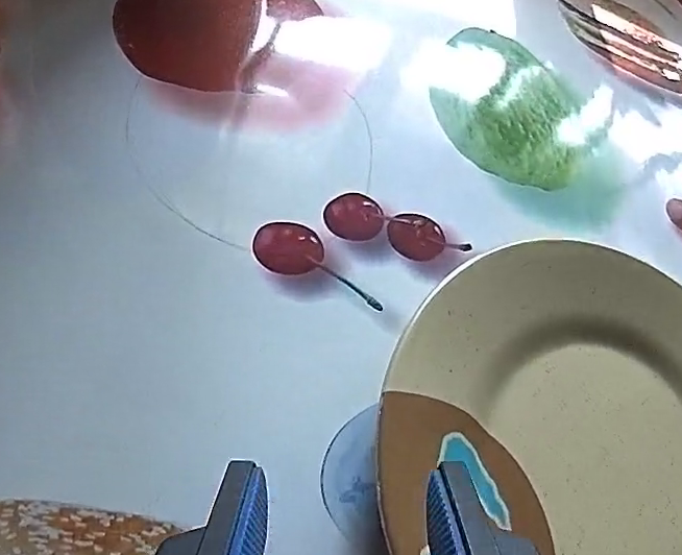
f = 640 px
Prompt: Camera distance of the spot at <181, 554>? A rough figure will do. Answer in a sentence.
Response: The distance between the lens and the spot at <181, 554> is 0.09 meters.

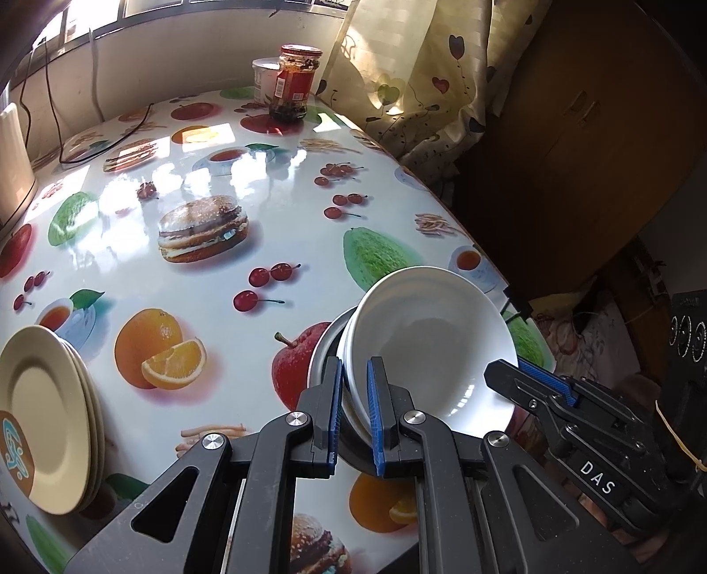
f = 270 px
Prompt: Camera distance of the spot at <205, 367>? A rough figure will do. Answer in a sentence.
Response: The distance between the lens and the spot at <205, 367> is 0.17 meters.

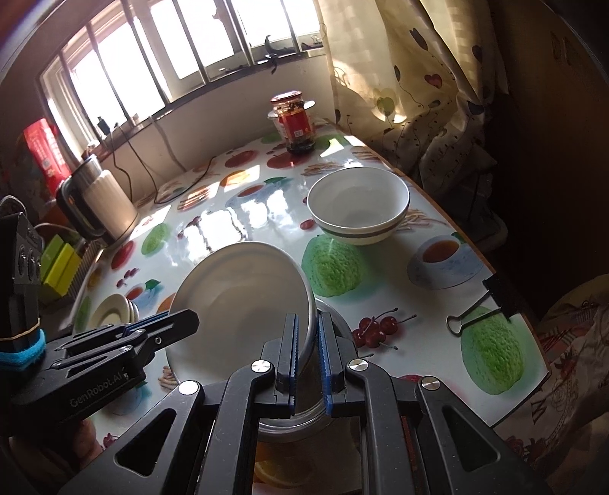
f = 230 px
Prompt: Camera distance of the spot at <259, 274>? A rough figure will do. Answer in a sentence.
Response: The distance between the lens and the spot at <259, 274> is 0.16 meters.

